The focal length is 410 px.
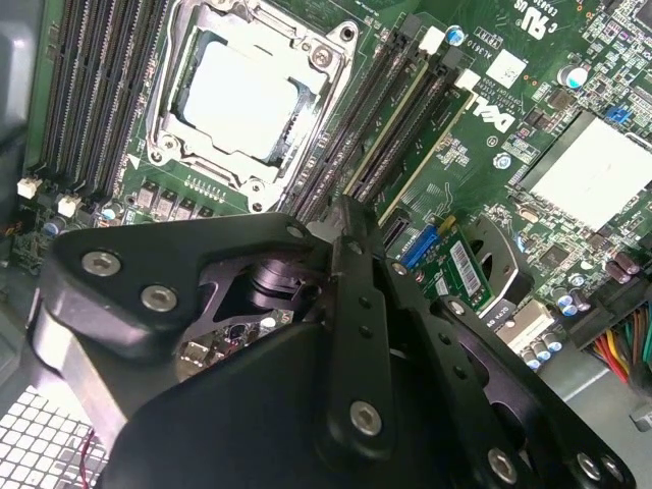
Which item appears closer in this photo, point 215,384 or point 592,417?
point 215,384

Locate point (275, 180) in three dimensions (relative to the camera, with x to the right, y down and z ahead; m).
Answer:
(-0.024, -0.030, 0.202)

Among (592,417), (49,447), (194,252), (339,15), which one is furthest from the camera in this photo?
(592,417)

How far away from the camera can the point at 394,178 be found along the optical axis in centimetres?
18.9

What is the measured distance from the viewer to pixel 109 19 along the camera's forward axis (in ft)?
0.56

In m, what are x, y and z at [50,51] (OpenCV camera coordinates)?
(-0.123, -0.085, 0.179)

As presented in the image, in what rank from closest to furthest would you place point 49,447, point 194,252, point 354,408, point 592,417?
1. point 354,408
2. point 194,252
3. point 49,447
4. point 592,417

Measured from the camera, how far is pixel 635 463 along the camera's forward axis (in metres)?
0.19

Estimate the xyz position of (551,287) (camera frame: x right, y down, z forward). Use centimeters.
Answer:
(13.1, 2.7, 23.2)

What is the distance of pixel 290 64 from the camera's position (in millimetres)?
171

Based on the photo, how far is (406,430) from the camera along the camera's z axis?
74mm

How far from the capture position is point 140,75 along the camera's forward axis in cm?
18.2

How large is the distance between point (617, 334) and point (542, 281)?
0.148 feet

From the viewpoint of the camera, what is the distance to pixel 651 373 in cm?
19.3

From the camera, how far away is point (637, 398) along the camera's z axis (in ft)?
0.67

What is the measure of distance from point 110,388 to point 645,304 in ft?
0.80

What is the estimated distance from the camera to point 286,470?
0.06 m

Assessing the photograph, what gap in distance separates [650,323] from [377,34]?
19.4 cm

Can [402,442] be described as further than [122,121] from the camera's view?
No

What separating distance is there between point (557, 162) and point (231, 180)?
0.15m

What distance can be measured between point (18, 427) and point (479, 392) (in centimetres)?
21.3

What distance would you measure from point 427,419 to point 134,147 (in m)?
0.19
